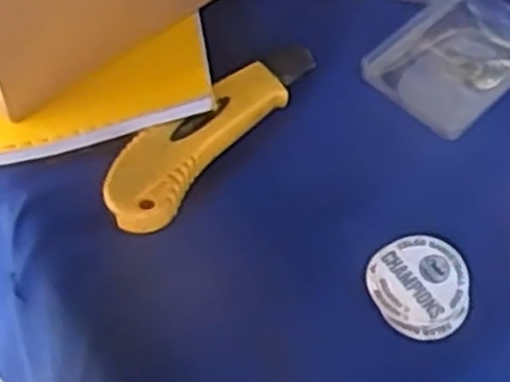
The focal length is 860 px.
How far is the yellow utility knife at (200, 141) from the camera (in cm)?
44.5
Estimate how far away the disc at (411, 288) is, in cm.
41.2
